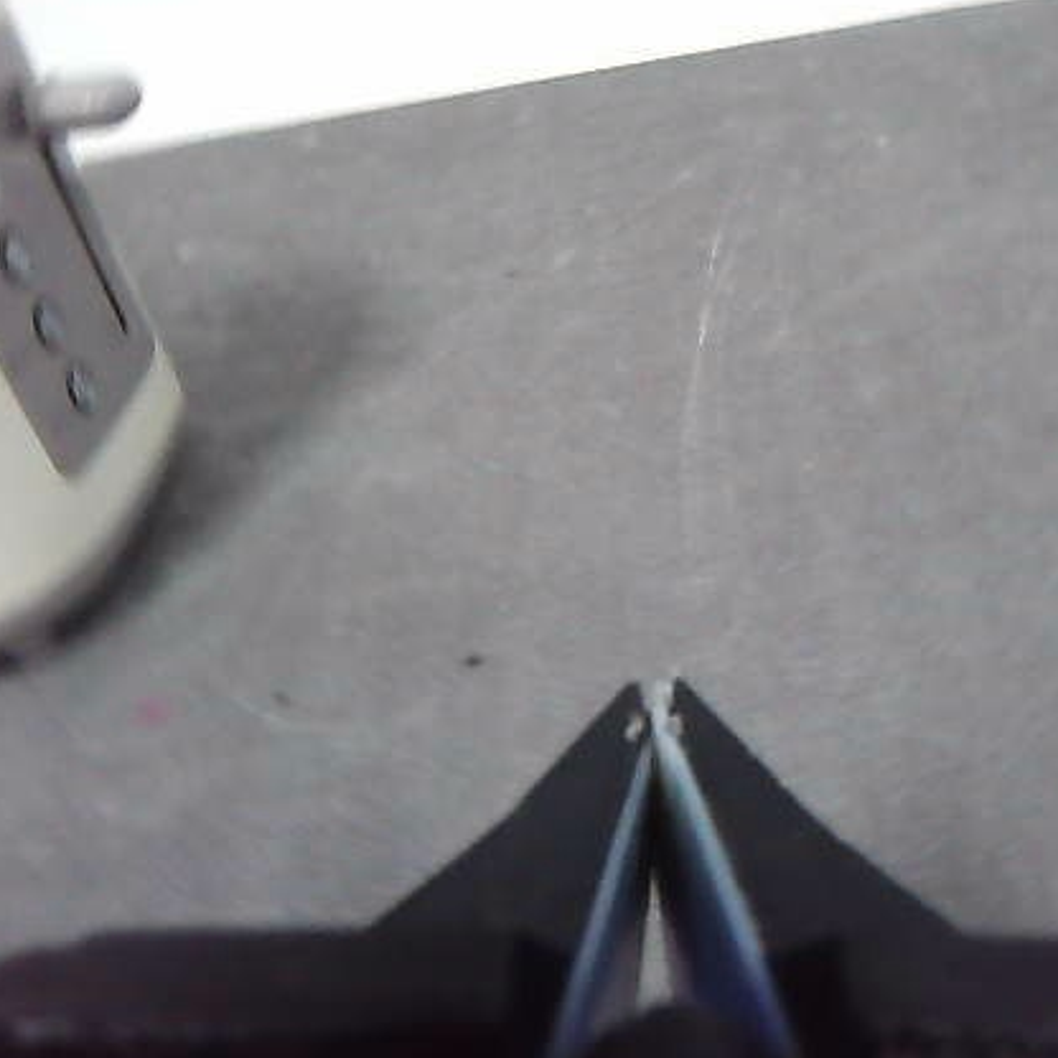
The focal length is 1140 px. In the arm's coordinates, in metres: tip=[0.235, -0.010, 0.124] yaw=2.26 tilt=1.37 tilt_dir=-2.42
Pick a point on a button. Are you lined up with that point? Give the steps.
Button: at (87, 105)
Going straight down, the gripper lands: below the picture
Offset right in the picture ≈ -0.159 m
Offset up in the picture ≈ 0.245 m
Picture right, in the arm's axes = (cos(yaw), sin(yaw)) = (cos(2.26), sin(2.26)) = (-0.636, 0.772)
Picture up, in the arm's axes = (-sin(yaw), cos(yaw)) = (-0.772, -0.636)
Move = offset right × picture right + offset up × picture up = -0.159 × (-0.636, 0.772) + 0.245 × (-0.772, -0.636) = (-0.088, -0.279) m
New position = tip + move = (0.235, -0.010) + (-0.088, -0.279) = (0.147, -0.289) m
Length of the move = √((-0.088)² + (-0.279)²) = 0.293 m
Lined up (within 0.02 m)? 0.293 ≥ 0.02, so no
